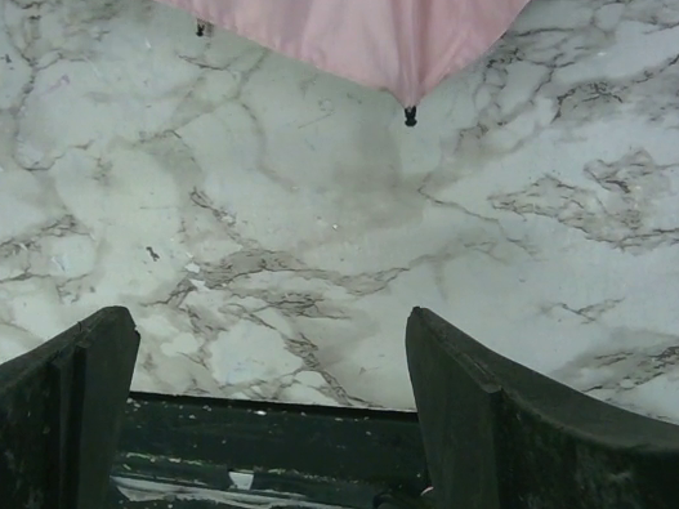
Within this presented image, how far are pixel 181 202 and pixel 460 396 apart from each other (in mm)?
230

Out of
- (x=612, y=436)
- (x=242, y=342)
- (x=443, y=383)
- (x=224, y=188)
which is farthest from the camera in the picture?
(x=242, y=342)

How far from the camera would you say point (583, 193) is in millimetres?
253

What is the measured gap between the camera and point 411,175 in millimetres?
267

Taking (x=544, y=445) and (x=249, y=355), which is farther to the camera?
(x=249, y=355)

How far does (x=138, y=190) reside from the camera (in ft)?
0.994

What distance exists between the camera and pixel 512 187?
10.19 inches

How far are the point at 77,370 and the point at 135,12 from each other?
0.743 feet

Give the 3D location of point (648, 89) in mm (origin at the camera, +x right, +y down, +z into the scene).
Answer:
(124, -67, 235)

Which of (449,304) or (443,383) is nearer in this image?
(443,383)

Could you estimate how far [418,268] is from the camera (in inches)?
11.06

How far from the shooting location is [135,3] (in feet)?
0.887

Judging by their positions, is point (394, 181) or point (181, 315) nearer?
point (394, 181)

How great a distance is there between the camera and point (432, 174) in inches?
10.44

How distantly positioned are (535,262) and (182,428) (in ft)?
0.771

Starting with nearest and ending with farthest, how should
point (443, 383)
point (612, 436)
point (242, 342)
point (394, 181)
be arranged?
point (612, 436), point (443, 383), point (394, 181), point (242, 342)

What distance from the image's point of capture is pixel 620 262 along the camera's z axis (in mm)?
259

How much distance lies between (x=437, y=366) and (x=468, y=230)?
0.522 feet

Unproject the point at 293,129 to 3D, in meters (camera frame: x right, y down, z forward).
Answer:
(-0.023, -0.061, 0.273)

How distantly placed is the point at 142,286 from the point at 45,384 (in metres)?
0.240

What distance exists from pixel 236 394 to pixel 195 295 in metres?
0.066

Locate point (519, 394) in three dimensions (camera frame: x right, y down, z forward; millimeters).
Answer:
(28, 22, 89)

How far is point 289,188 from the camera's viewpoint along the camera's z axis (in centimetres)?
28.3
